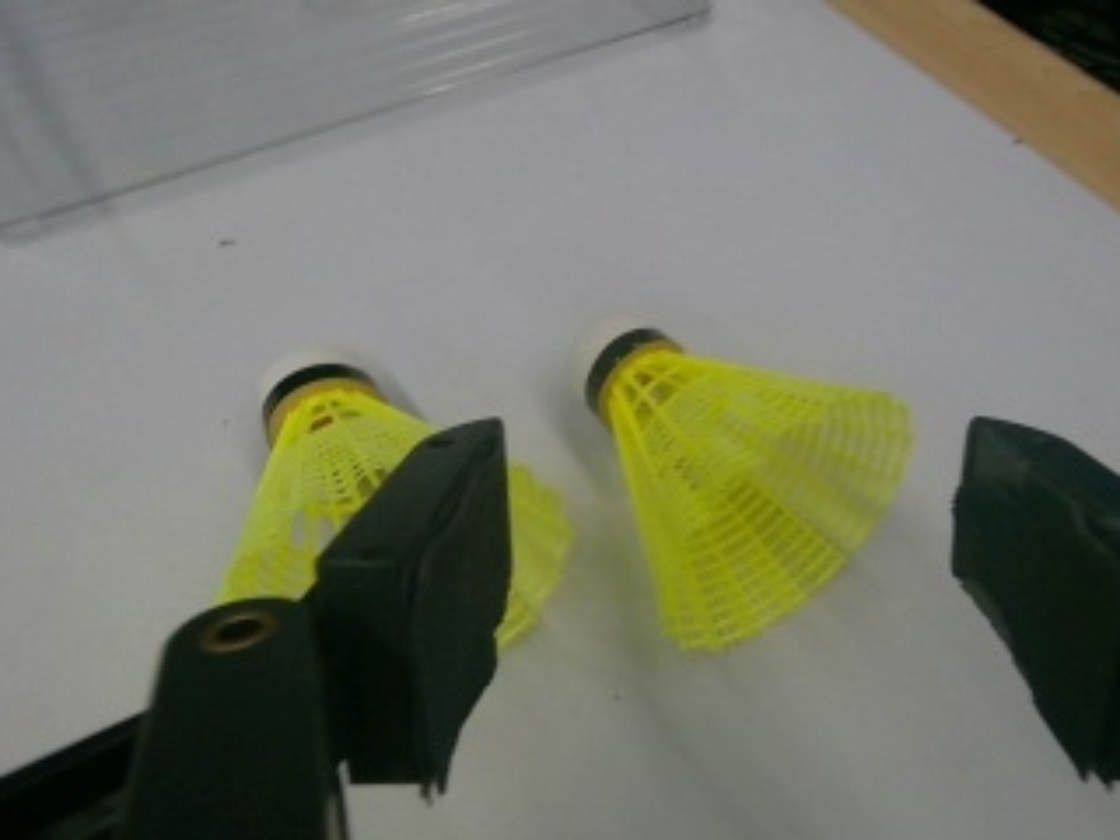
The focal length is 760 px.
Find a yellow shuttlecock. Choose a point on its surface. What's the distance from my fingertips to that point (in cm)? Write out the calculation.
Where the fingertips would meet: pixel (727, 464), depth ~ 11.2 cm
Yellow shuttlecock: pixel (757, 547), depth ~ 17.8 cm
Forward = object depth - fingertip depth = 17.8 - 11.2 = 6.6 cm
Right of the fingertips ~ 1.2 cm
Down from the fingertips ~ 2.3 cm
Total distance = sqrt(forward**2 + right**2 + down**2) = sqrt(6.6**2 + 1.2**2 + 2.3**2) = 7.1 cm
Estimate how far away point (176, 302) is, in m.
0.20
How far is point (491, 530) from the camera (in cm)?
9.1
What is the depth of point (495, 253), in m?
0.23
